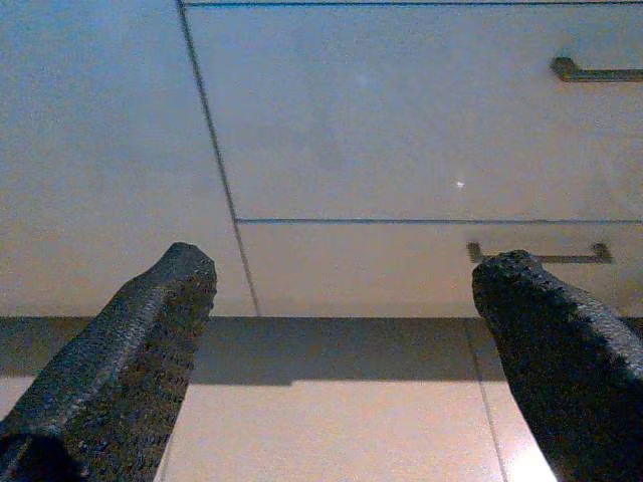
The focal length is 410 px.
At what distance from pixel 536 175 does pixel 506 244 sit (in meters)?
0.128

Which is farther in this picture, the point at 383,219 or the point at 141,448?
the point at 383,219

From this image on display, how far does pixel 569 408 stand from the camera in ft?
0.229

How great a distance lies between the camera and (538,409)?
3.09 inches

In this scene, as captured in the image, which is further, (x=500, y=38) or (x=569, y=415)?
(x=500, y=38)

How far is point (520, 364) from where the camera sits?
0.084 meters

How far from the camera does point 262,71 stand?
0.377 meters

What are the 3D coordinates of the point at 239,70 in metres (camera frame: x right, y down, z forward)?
(-0.076, -0.155, 0.377)

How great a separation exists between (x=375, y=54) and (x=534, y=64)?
0.484 feet

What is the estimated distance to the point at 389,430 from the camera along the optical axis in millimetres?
695

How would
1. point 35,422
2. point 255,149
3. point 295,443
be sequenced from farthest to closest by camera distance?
point 295,443
point 255,149
point 35,422

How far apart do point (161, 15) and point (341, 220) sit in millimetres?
301

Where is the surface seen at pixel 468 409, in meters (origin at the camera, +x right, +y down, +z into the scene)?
(0.264, 0.309, 0.717)

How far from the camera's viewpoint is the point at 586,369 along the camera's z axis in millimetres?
65

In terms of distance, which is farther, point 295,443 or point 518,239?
point 295,443

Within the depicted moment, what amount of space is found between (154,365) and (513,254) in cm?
8.1

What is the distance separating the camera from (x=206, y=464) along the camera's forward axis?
670mm

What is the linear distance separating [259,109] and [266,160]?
2.54 inches

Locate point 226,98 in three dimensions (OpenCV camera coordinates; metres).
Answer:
(-0.094, -0.136, 0.400)

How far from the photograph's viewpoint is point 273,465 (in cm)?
66.6

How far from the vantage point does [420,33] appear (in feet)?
1.139

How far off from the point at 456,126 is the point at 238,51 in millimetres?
228

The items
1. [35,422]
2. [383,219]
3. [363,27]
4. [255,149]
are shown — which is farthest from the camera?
[383,219]
